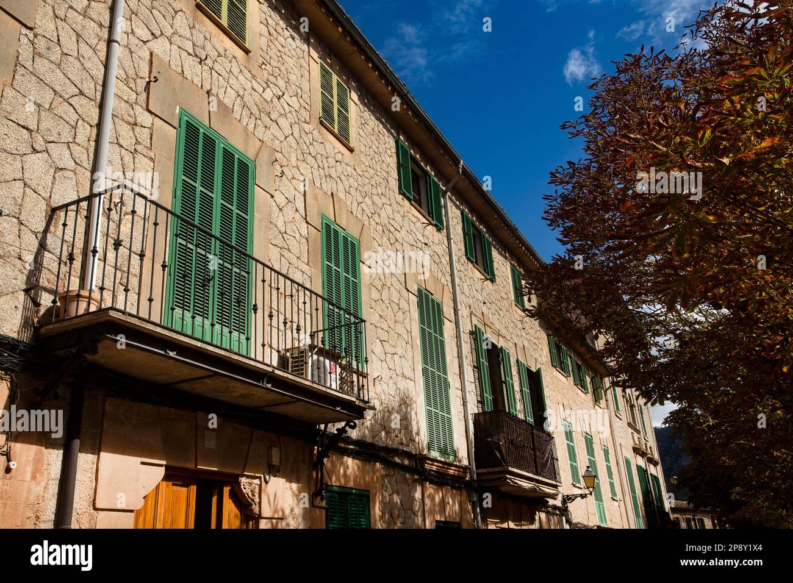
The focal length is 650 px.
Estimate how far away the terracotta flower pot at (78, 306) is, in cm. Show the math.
Edge pixels: (59, 306), (99, 299)
Physical size ≈ 32.2 cm
Size in the image = √((99 − 59)² + (306 − 299)²) = 41 px
Depth = focal length × physical size / size in the image = 650 × 32.2 / 41 = 510.5 cm
